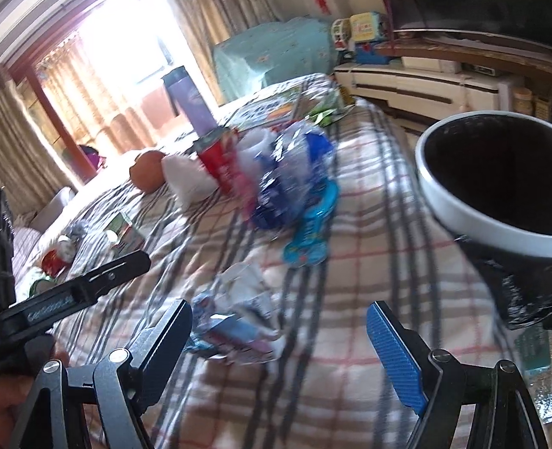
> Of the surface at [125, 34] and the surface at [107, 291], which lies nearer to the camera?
surface at [107, 291]
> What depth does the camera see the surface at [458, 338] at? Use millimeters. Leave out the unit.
108
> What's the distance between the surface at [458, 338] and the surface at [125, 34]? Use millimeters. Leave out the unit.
3967
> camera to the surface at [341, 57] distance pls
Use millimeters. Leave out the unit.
1530
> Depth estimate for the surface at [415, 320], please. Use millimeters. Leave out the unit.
129
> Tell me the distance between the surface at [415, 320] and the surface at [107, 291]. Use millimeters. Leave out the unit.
202
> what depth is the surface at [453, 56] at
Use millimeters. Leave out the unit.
732
